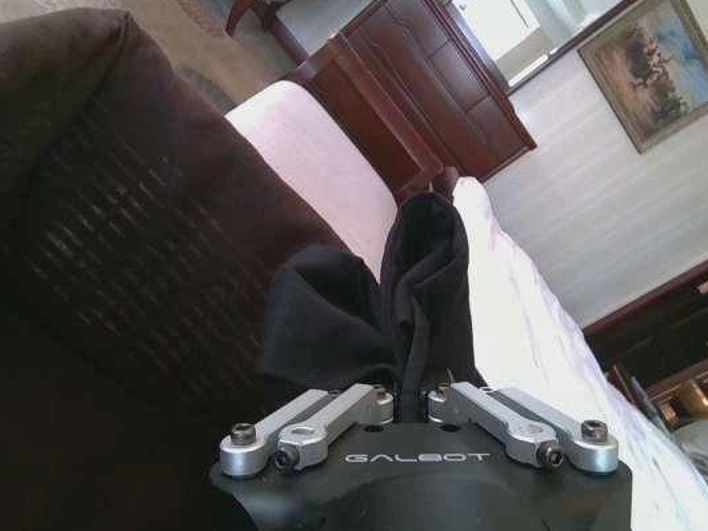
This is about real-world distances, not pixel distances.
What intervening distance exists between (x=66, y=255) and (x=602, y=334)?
13.065 feet

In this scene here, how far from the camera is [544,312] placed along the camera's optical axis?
3.892ft

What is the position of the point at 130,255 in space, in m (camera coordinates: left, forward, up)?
(0.132, 0.315, 0.006)

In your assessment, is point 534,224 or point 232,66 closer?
point 232,66

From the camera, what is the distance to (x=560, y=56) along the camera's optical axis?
3048mm

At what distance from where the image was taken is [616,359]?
3739 mm

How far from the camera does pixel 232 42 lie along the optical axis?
2462mm

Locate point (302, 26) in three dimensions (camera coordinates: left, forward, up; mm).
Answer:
(304, 3073, 1408)

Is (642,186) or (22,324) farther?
(642,186)

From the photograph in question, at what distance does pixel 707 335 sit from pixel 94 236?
13.405 feet

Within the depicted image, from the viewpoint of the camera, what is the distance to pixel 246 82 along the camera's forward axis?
233.9 cm

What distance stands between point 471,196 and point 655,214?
2.771 m

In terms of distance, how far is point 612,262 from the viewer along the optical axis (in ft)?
11.956

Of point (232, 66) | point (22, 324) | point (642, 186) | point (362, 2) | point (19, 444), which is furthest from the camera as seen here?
point (642, 186)

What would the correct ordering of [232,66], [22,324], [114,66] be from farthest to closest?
[232,66], [22,324], [114,66]

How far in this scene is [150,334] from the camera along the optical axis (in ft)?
1.173

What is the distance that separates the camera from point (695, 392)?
2561 millimetres

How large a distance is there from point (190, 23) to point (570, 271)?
2901 mm

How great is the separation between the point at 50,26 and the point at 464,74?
2.763 m

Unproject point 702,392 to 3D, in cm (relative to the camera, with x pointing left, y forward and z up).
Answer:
(-174.0, 255.6, -63.8)

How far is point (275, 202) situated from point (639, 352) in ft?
13.234

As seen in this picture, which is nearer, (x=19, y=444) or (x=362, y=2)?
(x=19, y=444)

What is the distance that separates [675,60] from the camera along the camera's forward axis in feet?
9.905
